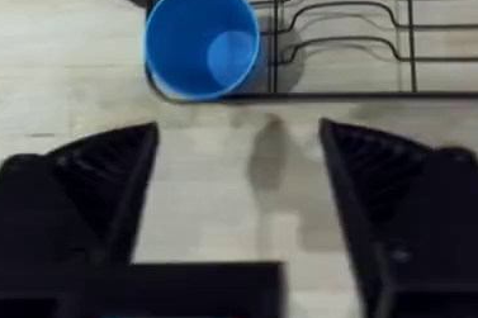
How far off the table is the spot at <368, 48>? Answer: 0 cm
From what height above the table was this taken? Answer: 40 cm
